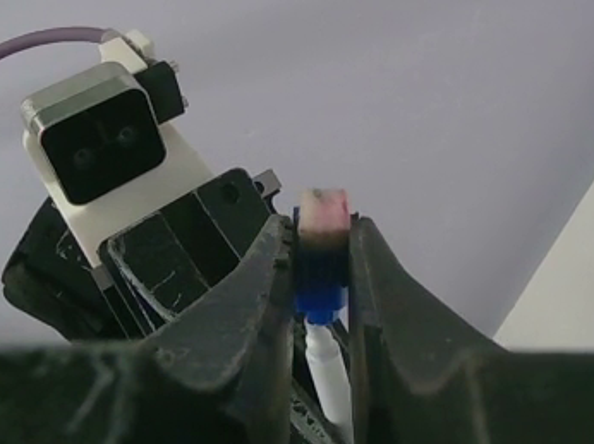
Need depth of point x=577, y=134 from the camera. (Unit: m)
0.808 m or so.
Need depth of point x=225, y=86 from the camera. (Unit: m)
0.743 m or so.
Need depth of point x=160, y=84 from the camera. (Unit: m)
0.259 m or so.
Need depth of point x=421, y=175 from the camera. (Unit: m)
0.797 m or so.
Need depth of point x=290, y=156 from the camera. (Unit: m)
0.772 m or so.
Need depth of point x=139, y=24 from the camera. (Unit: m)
0.714 m or so.
